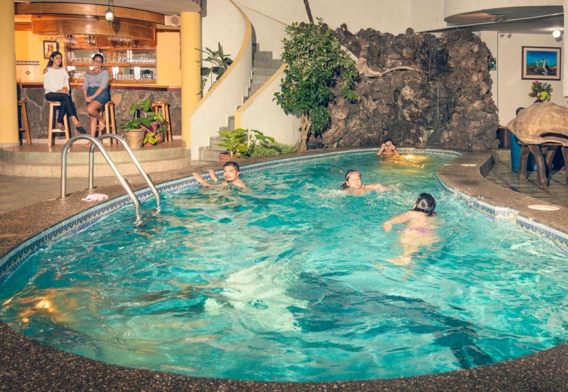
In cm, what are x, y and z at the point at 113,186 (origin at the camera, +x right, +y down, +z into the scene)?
(-264, -14, 879)

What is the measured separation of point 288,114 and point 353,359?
38.7 feet

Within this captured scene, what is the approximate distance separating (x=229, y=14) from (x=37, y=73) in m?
5.37

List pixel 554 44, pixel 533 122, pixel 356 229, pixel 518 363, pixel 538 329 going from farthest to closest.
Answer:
pixel 554 44 > pixel 533 122 > pixel 356 229 > pixel 538 329 > pixel 518 363

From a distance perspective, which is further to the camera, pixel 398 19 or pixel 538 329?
pixel 398 19

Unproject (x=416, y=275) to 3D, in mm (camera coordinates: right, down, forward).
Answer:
(1317, 793, 5617)

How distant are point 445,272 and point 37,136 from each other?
10956mm

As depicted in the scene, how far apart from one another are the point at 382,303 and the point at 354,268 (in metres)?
1.04

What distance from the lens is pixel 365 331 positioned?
4315 millimetres

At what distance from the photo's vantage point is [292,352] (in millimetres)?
3980

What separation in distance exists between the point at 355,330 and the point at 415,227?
278cm

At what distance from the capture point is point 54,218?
21.6 ft

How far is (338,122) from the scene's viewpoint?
16306 millimetres

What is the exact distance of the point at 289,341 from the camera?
4158 millimetres

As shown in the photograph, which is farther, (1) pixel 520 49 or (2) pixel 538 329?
(1) pixel 520 49

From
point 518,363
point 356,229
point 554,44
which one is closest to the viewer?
point 518,363

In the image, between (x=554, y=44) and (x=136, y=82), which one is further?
(x=554, y=44)

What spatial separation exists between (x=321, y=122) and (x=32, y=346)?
41.5 ft

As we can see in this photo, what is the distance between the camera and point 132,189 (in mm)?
8081

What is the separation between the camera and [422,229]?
6.82 metres

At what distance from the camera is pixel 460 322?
4.51m

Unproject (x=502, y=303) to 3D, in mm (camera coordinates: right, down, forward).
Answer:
(1905, 936, 4899)

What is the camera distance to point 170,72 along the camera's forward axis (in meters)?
16.0
